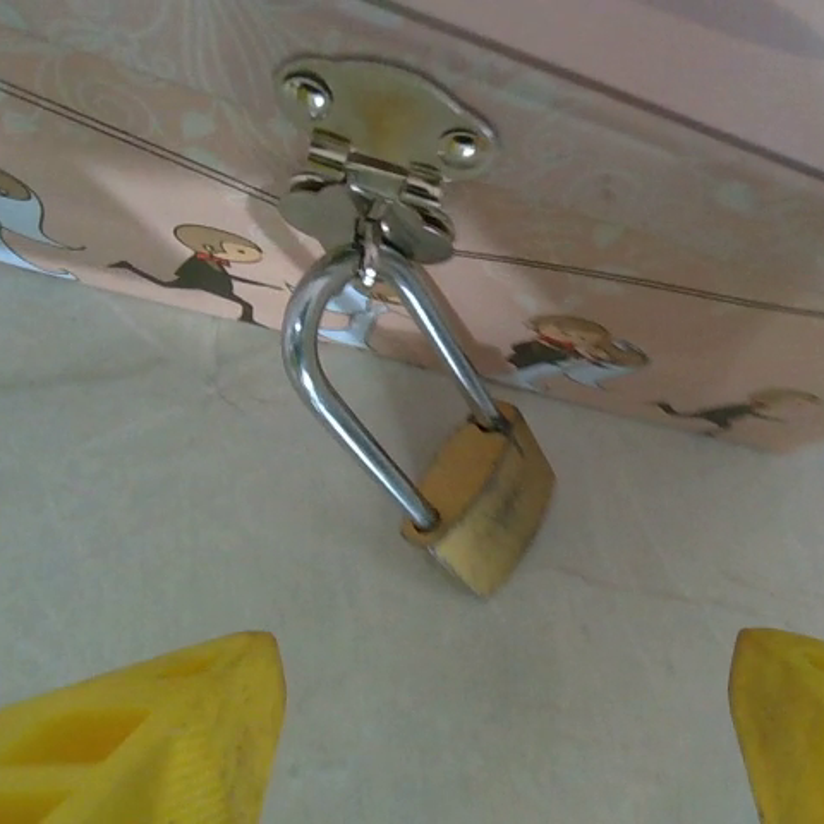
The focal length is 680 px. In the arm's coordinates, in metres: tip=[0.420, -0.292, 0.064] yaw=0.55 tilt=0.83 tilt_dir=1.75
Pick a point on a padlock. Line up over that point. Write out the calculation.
Padlock: pixel (484, 505)
Spot straight below the gripper: (426, 658)
Offset right in the picture: about 0.003 m
Offset up in the picture: about 0.025 m
Picture right, in the arm's axes = (cos(yaw), sin(yaw)) = (cos(0.55), sin(0.55)) = (0.853, 0.523)
Picture up, in the arm's axes = (-sin(yaw), cos(yaw)) = (-0.523, 0.853)
Move = offset right * picture right + offset up * picture up = 0.003 * (0.853, 0.523) + 0.025 * (-0.523, 0.853) = (-0.011, 0.023) m
New position = tip + move = (0.420, -0.292) + (-0.011, 0.023) = (0.409, -0.269) m
Length of the move = sqrt((-0.011)^2 + 0.023^2) = 0.025 m
Already lined up (within 0.02 m)? 0.025 >= 0.02, so no
